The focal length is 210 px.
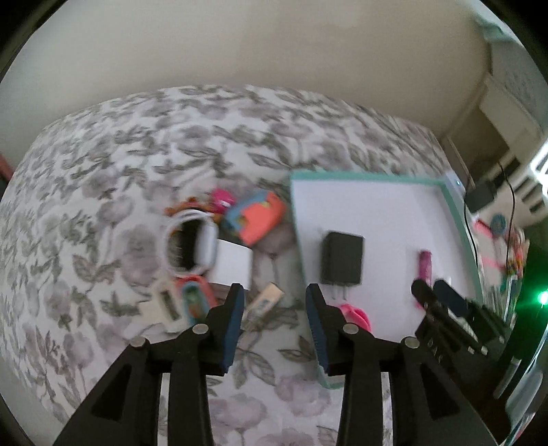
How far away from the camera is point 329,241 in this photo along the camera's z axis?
0.205 metres

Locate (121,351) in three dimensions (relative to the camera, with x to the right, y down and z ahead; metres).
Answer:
(-0.168, 0.127, 0.161)

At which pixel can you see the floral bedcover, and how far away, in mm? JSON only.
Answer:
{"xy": [103, 164], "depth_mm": 255}

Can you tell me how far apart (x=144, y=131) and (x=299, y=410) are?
0.464 m

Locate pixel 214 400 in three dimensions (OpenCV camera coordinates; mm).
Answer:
(-59, 165, 157)

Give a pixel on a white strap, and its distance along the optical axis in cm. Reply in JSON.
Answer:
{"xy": [189, 247], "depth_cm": 18.4}

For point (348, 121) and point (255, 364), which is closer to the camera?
point (255, 364)

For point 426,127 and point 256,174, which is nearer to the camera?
point 256,174

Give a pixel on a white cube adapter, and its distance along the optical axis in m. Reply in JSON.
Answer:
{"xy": [231, 262], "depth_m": 0.190}

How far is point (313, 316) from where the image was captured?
9.7 cm

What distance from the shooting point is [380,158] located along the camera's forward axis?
11.75 inches

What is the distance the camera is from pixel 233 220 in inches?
7.79

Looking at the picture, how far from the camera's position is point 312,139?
0.998 feet

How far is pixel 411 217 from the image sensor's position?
0.265 metres

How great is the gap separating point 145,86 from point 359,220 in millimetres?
570

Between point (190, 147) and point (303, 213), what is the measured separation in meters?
0.191

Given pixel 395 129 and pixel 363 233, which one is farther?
pixel 395 129

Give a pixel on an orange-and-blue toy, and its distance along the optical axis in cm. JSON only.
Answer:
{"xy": [257, 218], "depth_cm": 21.0}

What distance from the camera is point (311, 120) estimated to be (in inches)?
12.93

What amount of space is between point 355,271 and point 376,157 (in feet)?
0.695

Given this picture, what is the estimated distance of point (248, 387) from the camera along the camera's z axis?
0.552ft

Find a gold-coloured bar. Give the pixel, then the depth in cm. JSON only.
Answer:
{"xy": [264, 302], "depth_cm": 18.7}
